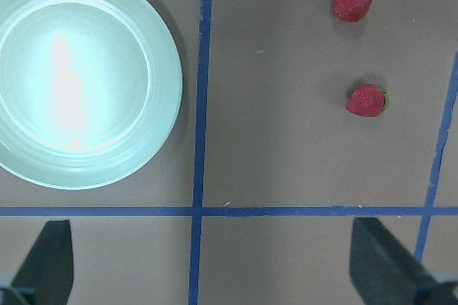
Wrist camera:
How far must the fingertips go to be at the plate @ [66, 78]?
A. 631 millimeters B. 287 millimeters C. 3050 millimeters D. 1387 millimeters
B
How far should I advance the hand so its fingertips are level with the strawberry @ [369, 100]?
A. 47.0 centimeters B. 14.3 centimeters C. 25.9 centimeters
C
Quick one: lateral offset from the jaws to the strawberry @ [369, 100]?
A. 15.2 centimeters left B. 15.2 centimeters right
B
